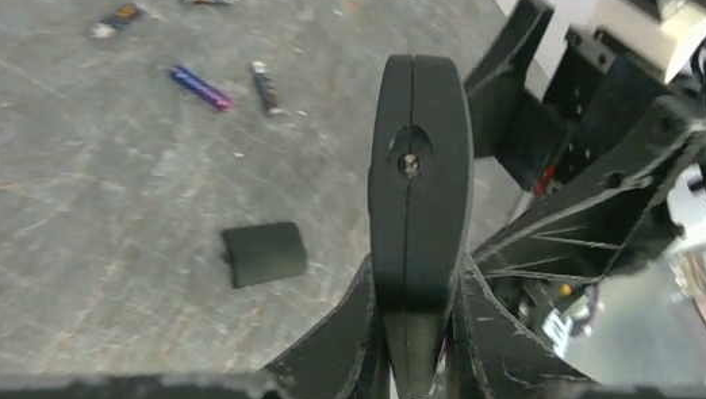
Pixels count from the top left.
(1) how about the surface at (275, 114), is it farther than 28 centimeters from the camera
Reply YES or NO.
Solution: YES
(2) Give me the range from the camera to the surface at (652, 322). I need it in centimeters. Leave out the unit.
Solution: 72.0
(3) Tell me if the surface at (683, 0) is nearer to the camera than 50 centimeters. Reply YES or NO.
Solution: YES
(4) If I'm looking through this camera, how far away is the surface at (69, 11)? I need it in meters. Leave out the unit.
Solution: 0.376
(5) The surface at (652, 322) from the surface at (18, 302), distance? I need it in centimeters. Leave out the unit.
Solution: 69.7
